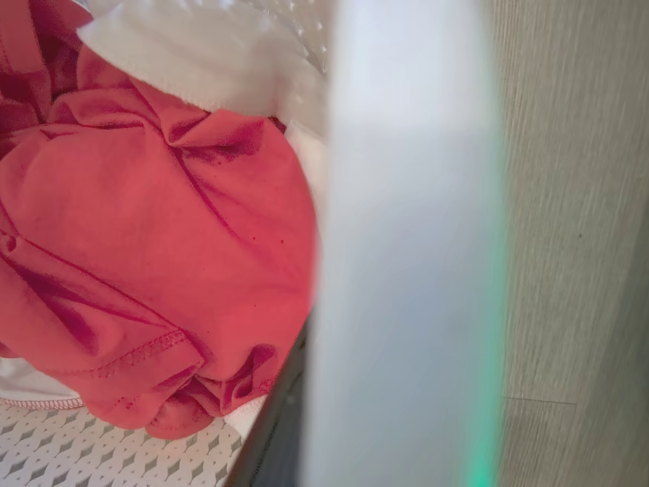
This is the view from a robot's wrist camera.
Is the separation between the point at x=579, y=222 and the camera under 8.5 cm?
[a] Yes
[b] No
b
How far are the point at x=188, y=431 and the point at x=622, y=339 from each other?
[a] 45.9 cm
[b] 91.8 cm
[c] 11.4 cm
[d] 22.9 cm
d
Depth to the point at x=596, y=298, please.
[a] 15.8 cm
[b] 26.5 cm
a
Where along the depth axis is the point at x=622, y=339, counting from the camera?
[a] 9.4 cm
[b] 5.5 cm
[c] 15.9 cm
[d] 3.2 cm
c
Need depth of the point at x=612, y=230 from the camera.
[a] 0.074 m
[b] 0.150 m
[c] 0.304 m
b
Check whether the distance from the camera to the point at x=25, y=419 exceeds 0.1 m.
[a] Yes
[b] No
a
